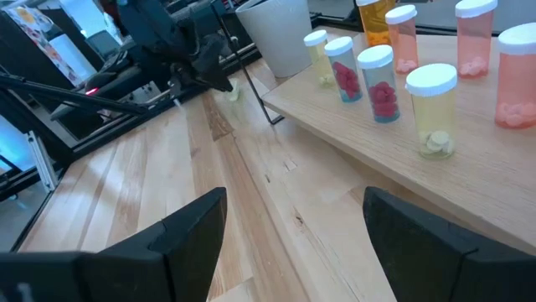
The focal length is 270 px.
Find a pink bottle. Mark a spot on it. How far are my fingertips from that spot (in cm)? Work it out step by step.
Where the fingertips would meet: pixel (296, 198), depth ~ 10.9 cm
Pink bottle: pixel (518, 75), depth ~ 16.7 cm
Ahead = object depth - fingertip depth = 16.7 - 10.9 = 5.8 cm
Right of the fingertips ~ 14.4 cm
Down from the fingertips ~ -6.6 cm
Straight-line distance = sqrt(ahead**2 + right**2 + down**2) = sqrt(5.8**2 + 14.4**2 + (-6.6)**2) = 16.9 cm
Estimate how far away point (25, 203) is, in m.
0.590
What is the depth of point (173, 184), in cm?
40.4
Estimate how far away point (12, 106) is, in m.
0.581
